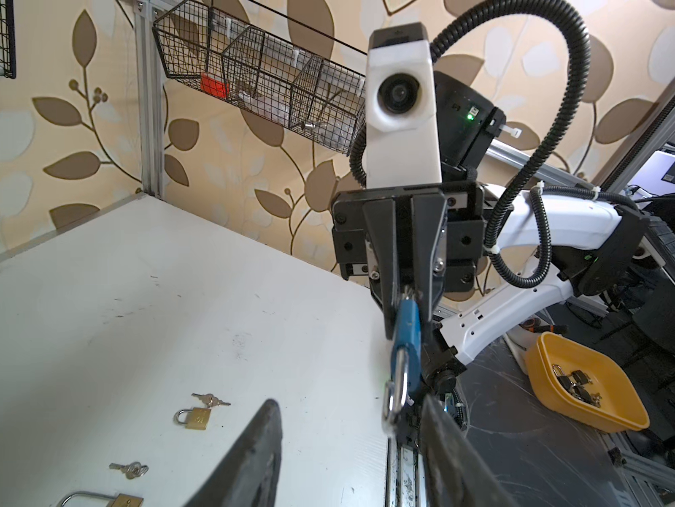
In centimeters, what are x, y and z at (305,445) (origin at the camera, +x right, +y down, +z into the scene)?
(-4.6, 26.6, 42.2)

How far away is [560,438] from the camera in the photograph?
22.19 inches

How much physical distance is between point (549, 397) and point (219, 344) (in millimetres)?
695

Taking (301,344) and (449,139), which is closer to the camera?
(449,139)

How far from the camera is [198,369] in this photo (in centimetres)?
46.1

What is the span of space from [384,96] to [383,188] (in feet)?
0.19

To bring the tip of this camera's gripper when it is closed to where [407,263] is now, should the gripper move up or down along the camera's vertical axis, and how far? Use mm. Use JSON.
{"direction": "up", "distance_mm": 46}

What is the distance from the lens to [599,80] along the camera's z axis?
1.669ft

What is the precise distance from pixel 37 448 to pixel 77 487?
0.07 meters

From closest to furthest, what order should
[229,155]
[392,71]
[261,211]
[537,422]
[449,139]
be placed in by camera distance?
[392,71] < [449,139] < [537,422] < [229,155] < [261,211]

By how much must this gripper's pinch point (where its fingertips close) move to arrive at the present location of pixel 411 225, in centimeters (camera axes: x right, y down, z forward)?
(3.8, -6.6, 6.4)

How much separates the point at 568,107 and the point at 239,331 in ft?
1.76

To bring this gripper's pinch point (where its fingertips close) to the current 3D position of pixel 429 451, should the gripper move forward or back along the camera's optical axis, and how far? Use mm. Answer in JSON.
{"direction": "back", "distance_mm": 17}

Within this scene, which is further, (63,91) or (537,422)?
(537,422)

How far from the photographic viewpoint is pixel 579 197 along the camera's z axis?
36.0 cm

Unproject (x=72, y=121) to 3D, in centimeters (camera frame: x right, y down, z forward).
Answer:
(-50.3, -23.5, 56.7)

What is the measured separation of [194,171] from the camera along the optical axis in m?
0.79

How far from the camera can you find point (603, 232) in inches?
13.34

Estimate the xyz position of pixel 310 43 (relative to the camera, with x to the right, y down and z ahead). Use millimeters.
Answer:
(-53, -399, 578)

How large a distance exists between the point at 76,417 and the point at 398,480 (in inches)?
17.36

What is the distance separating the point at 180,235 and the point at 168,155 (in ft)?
0.80

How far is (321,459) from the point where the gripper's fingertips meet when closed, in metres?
0.40

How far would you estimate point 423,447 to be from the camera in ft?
0.28

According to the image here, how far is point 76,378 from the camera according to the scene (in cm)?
40.4

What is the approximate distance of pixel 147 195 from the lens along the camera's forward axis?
0.76m

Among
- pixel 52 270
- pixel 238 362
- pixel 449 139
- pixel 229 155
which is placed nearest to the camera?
pixel 449 139
